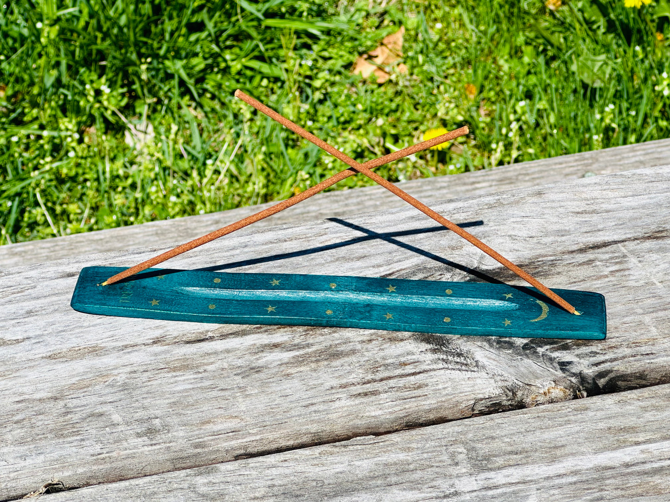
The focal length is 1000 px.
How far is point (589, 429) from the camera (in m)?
0.407
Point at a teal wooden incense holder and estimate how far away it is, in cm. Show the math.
Position in the image: (340, 303)
Edges: (75, 290), (602, 315)
Size in the image = sqrt((602 - 75)**2 + (315 - 290)**2) = 528 px
Physical size ~ 24.4 cm
Distance from the camera = focal length * physical size / size in the image = 1000 * 24.4 / 528 = 46.2 cm
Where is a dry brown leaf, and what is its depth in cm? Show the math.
Position in the image: (382, 58)
Edges: (362, 76), (404, 34)
Size in the image = sqrt((404 - 362)**2 + (76 - 34)**2) = 59 px
Physical size ~ 5.1 cm
Distance from the camera = focal length * physical size / size in the image = 1000 * 5.1 / 59 = 86.4 cm
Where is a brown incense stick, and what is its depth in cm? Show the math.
Position in the image: (283, 203)
Edges: (104, 284), (465, 128)
Size in the image = sqrt((465 - 104)**2 + (284 - 128)**2) = 393 px
Physical size ~ 18.3 cm
Distance from the camera = focal length * physical size / size in the image = 1000 * 18.3 / 393 = 46.6 cm
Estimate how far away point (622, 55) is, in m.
0.790
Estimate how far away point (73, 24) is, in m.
0.789
